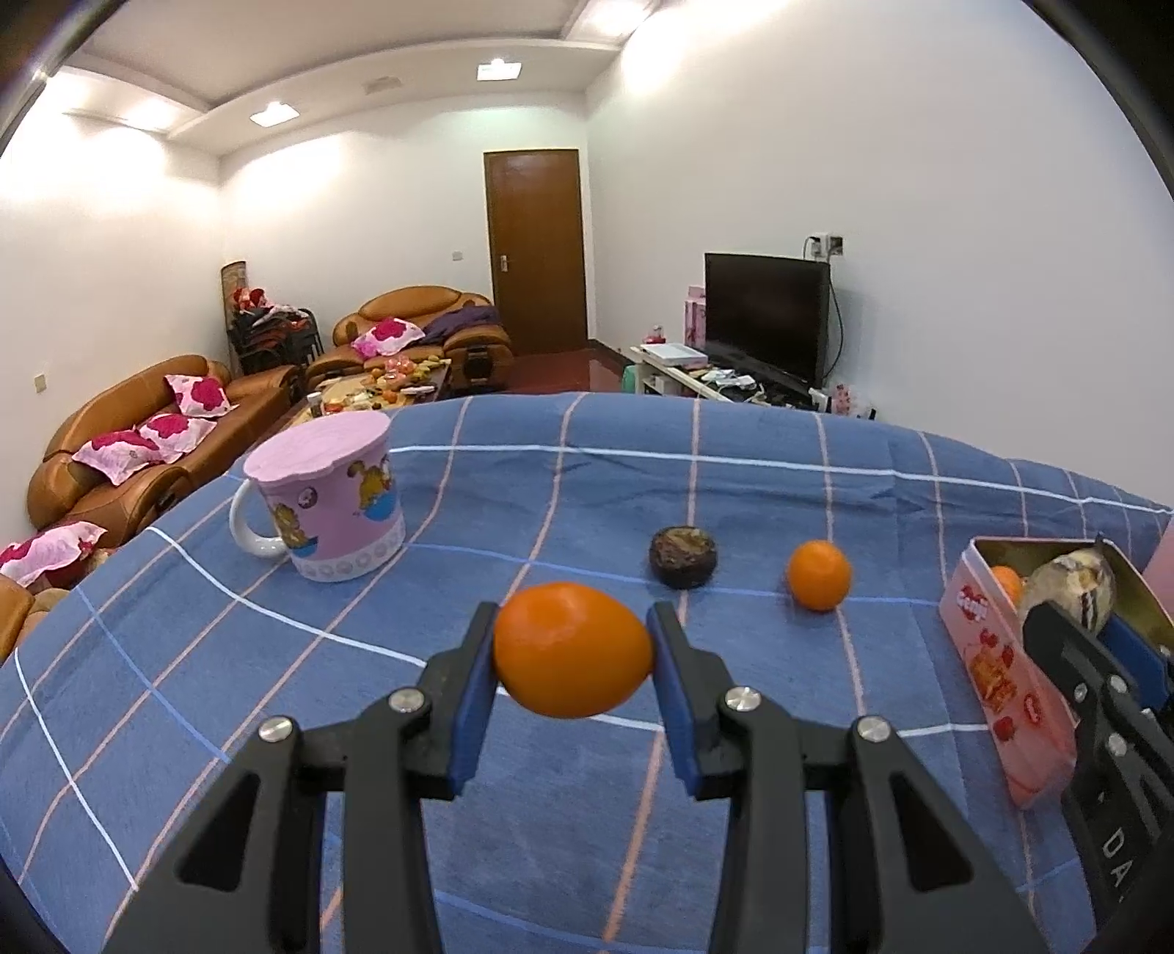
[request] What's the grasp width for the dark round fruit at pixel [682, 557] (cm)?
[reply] Around 3.9 cm, I'd say.
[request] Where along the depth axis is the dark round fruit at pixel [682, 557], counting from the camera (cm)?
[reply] That's 23.5 cm.
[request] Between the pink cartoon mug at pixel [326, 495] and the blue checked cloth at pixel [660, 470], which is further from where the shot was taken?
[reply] It would be the blue checked cloth.
